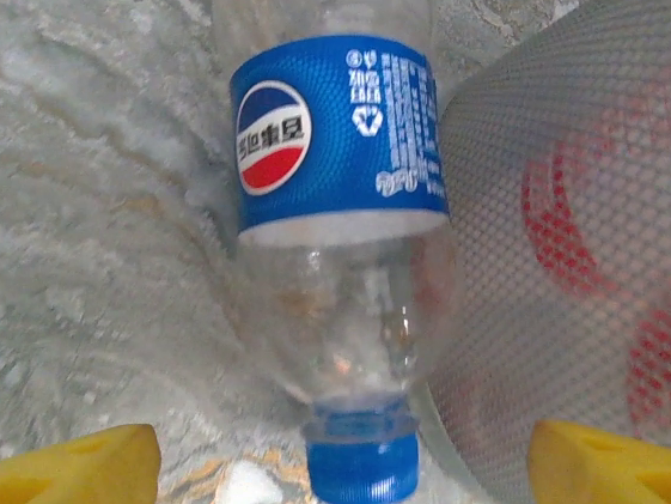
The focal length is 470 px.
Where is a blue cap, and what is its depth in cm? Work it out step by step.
Pixel: (361, 457)
Edge pixels: (309, 477), (418, 467)
Size in pixels = √((418 − 309)² + (477 − 467)²) = 109 px
True size ≈ 2.7 cm
Depth = focal length × true size ÷ size in pixels = 470 × 2.7 ÷ 109 = 11.6 cm
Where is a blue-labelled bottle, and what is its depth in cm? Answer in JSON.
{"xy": [341, 133], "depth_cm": 10.4}
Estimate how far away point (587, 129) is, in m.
0.115
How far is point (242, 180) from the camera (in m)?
0.115
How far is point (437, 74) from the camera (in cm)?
20.4
